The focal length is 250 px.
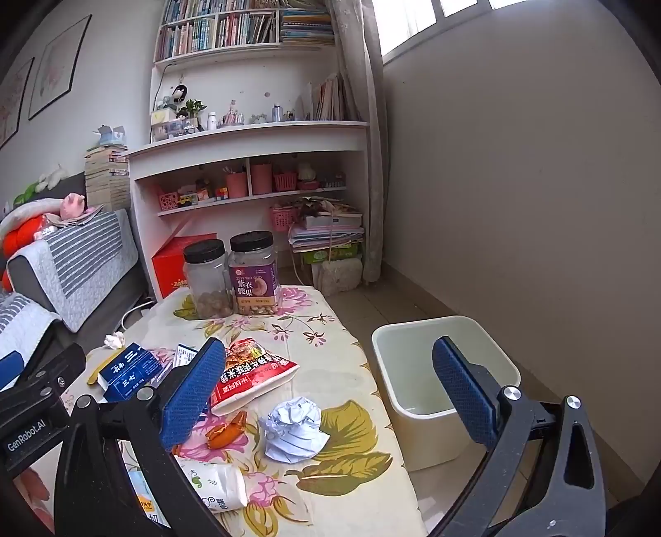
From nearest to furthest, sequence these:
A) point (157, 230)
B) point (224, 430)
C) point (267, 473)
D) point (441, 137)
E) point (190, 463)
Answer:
point (190, 463), point (267, 473), point (224, 430), point (441, 137), point (157, 230)

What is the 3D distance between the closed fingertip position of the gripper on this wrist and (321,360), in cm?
29.2

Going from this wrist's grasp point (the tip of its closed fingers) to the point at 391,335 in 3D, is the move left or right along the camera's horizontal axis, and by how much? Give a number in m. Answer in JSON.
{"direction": "right", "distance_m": 0.114}

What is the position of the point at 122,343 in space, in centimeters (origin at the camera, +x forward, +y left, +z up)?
(42.4, 48.7, -17.4)

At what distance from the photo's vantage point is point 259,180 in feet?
3.715

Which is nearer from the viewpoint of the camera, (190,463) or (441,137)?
(190,463)

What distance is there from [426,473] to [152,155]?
4.175 feet

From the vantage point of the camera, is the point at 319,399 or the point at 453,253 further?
the point at 453,253

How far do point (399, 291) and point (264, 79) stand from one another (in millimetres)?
1324

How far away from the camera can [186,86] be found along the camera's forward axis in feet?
3.066

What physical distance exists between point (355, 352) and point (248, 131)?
0.834 meters

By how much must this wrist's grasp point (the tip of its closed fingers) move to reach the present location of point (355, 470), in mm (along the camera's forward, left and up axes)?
(84, -25, -184)

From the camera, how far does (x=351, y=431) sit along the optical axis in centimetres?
26.7

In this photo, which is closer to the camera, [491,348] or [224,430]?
[224,430]

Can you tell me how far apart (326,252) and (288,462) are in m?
0.901

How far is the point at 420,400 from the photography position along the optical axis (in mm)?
528

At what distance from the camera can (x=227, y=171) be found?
108.4 cm

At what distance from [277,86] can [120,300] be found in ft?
4.411

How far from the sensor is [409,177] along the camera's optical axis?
0.935m

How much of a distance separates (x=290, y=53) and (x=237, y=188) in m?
0.849

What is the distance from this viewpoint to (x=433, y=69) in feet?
2.044

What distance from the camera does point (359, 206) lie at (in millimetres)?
1130

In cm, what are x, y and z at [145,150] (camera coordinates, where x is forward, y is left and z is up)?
(67.6, 69.0, 44.3)

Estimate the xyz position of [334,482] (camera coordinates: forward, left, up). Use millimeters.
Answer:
(201, -3, -228)

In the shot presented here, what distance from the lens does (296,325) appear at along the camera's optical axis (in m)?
0.488

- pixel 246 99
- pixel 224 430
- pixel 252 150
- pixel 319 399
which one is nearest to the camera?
pixel 224 430

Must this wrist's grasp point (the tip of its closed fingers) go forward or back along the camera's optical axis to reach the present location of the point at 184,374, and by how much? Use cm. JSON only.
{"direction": "back", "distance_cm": 5.3}
